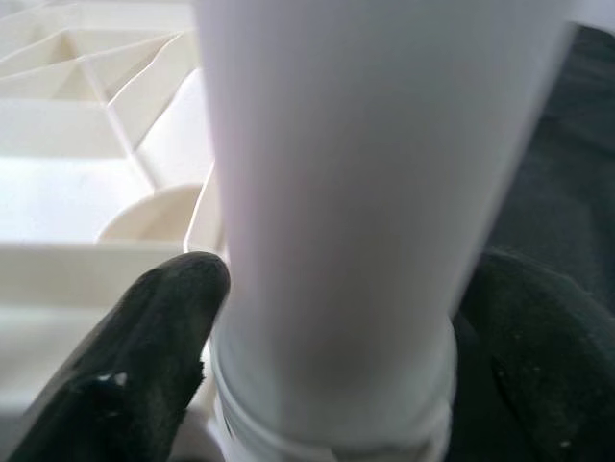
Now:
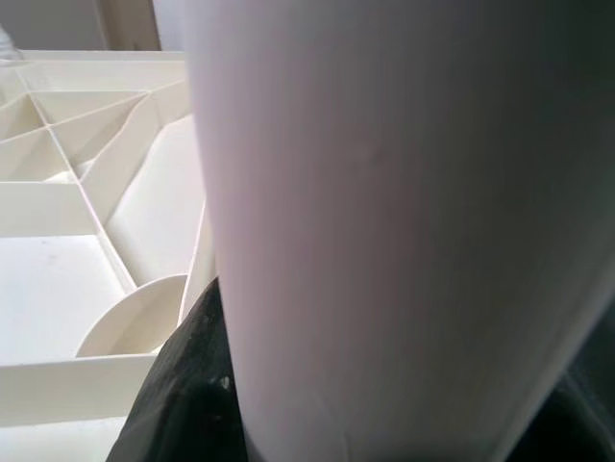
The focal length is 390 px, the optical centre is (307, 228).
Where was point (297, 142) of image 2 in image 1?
out of view
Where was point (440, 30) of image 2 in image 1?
out of view
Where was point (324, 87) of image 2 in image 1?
out of view
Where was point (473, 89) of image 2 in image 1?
out of view
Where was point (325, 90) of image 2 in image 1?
out of view
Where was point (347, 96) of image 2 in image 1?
out of view
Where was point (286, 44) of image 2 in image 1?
out of view
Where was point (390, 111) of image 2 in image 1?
out of view
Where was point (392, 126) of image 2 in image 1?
out of view
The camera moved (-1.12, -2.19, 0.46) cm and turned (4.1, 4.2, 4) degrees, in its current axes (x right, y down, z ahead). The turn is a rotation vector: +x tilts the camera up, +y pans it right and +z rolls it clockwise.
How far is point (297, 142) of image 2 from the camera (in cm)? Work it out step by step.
Match in image 1: out of view, so can't triangulate
Estimated depth ≈ 4.8 cm
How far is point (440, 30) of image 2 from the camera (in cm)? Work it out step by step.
Match in image 1: out of view, so can't triangulate
Estimated depth ≈ 4.0 cm
